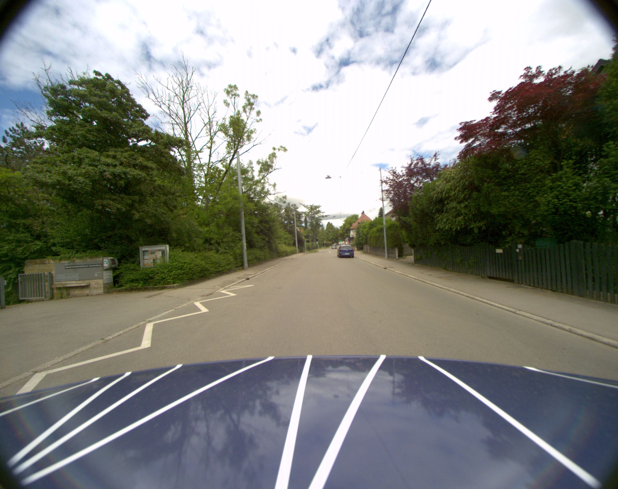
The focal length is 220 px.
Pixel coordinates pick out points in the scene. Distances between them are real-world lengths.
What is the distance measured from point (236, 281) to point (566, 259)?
1201 centimetres

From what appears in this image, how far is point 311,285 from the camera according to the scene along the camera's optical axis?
29.6 feet

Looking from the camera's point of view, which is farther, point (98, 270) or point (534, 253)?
point (98, 270)

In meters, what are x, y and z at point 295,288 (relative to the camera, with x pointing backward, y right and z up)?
(-8.76, -0.59, -1.66)

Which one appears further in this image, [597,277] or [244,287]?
[244,287]

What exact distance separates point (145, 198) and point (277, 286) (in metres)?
6.67

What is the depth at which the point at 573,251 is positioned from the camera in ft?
16.9

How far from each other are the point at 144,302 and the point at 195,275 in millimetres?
2985

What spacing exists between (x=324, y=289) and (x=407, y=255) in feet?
42.2

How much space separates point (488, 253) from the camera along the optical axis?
7787mm

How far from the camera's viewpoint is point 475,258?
27.7 feet

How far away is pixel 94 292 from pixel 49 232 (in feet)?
12.8

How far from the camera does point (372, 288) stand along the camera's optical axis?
26.7 ft

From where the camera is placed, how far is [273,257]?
26.7m

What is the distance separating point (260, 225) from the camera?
2258cm

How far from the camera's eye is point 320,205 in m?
51.8

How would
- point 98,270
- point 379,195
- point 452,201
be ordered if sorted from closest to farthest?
point 452,201 → point 98,270 → point 379,195

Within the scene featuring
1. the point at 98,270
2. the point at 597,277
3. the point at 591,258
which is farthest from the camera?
the point at 98,270

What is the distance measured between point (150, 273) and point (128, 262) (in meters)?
1.75

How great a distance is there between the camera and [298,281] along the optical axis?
10.3 meters

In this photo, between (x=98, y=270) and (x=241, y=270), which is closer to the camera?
(x=98, y=270)

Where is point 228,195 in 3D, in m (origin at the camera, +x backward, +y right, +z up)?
(-15.63, -5.86, 3.70)

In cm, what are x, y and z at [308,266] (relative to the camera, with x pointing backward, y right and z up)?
(-1742, -16, -156)
